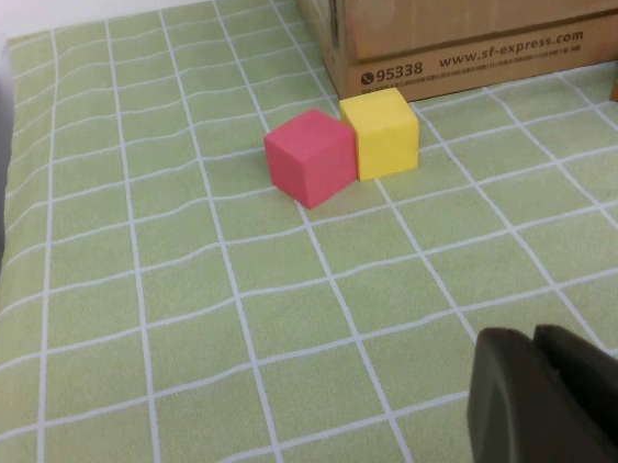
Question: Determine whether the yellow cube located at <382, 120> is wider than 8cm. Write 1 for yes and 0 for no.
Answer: 0

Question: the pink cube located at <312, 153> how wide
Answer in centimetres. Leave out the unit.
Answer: 6.0

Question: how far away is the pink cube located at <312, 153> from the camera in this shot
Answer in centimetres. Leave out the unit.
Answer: 37.6

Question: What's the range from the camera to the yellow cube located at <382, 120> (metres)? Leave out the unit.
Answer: 0.390

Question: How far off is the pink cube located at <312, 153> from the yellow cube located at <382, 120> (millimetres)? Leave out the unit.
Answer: 49

